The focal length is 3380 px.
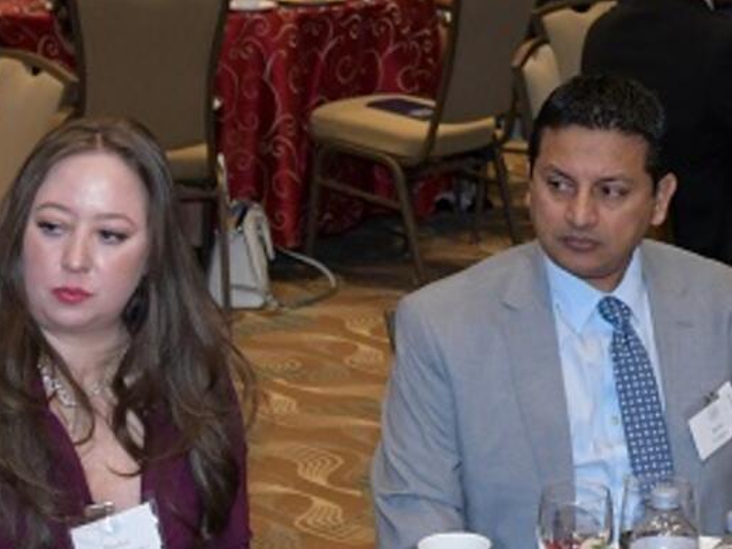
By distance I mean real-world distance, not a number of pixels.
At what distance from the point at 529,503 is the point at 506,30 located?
14.1 ft

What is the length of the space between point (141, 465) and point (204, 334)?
0.49ft

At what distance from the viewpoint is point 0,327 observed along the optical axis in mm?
3383

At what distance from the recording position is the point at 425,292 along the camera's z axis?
12.5 feet

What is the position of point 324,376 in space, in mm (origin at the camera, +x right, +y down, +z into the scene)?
(-85, 215, 7220)

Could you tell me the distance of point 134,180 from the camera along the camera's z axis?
3.41 metres

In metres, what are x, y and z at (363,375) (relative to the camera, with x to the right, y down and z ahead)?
(0.00, 0.21, 7.24)

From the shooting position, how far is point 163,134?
763 centimetres

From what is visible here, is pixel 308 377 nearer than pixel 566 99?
No

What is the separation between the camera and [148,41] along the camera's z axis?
751cm

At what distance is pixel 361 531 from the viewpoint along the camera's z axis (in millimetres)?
5994

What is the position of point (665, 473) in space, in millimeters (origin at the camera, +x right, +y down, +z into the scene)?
(337, 226, 3830)

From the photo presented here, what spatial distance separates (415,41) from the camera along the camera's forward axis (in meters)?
8.70

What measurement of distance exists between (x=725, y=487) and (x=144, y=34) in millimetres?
3833

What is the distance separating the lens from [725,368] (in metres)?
3.86

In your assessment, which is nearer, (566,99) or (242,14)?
(566,99)

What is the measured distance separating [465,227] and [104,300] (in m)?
5.51

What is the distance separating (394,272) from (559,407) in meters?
4.53

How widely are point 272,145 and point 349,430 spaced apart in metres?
1.70

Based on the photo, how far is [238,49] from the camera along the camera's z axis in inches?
325
